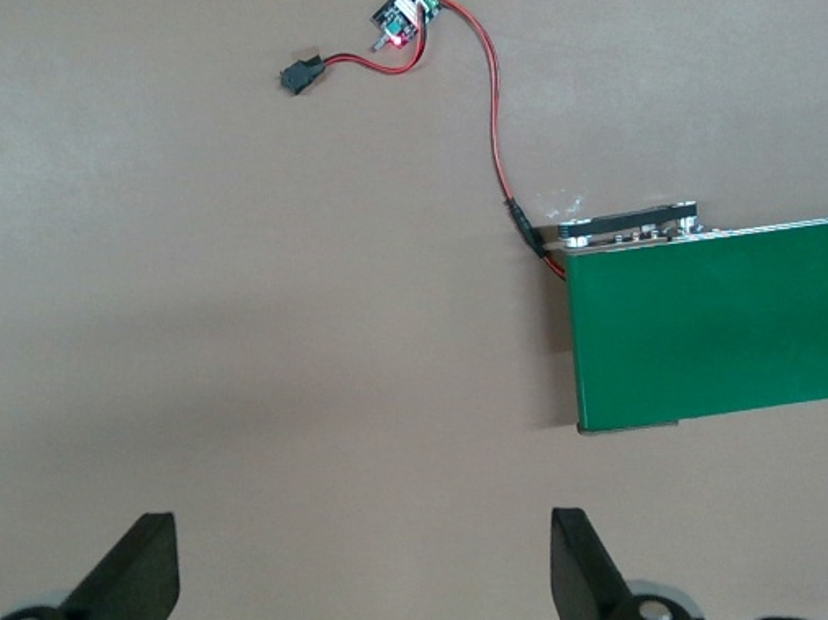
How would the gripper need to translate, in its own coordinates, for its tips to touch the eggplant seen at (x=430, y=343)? I don't see an eggplant.
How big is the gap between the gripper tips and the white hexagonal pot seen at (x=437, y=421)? I don't see any white hexagonal pot in this image.
